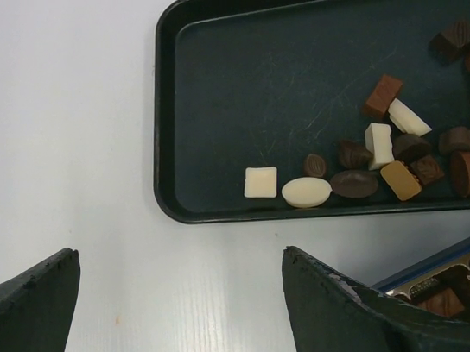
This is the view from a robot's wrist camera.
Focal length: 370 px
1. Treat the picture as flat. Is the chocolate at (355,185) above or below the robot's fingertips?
above
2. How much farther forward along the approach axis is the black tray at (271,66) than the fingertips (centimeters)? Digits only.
26.1
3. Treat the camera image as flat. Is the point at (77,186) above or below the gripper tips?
above
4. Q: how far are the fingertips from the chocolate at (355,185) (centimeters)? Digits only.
21.6
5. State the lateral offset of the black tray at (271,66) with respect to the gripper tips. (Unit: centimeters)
right 9.0
